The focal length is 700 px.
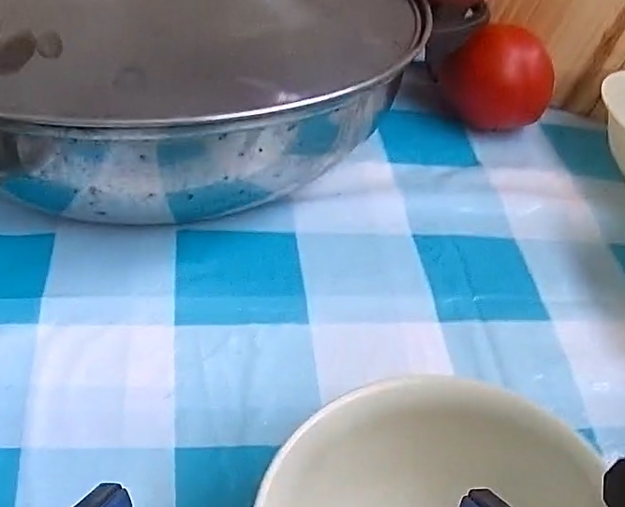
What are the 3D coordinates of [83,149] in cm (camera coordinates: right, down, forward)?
(-8.2, -3.9, 24.2)

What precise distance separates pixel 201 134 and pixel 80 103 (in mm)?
46

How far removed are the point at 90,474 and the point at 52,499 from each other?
1.6 centimetres

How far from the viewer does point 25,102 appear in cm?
23.9

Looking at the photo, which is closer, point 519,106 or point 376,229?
point 376,229

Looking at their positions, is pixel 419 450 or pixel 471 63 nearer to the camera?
pixel 419 450

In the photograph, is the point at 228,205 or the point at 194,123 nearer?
the point at 194,123

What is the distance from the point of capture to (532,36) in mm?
395

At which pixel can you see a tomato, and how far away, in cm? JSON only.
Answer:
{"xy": [499, 78], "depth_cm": 38.2}

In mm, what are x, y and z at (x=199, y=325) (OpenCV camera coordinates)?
(-46, 29, 280)

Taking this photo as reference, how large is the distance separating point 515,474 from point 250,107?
0.155 metres

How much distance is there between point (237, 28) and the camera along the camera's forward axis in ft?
0.898

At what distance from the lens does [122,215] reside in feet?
0.931

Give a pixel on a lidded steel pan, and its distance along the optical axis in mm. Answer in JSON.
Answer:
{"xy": [153, 64], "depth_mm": 253}

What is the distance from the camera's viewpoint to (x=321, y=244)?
0.323m

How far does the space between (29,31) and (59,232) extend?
0.096 m

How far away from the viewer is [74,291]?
0.285 m

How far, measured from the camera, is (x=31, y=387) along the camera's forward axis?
0.247 metres

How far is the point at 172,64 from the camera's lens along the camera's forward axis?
255 mm
